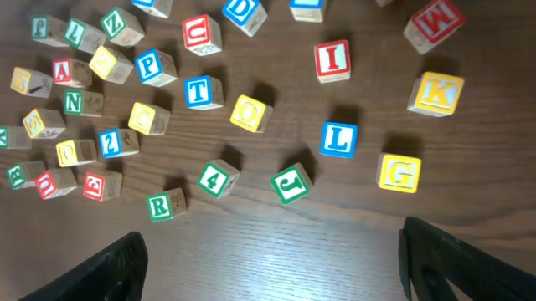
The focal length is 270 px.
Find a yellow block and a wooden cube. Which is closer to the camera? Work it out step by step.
Yellow block: at (400, 166), depth ≈ 23.2 cm
Wooden cube: at (43, 122), depth ≈ 34.8 cm
Comparison: 23.2 < 34.8
Answer: yellow block
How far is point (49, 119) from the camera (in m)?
0.358
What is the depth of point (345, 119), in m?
0.272
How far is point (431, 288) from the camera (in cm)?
8.1
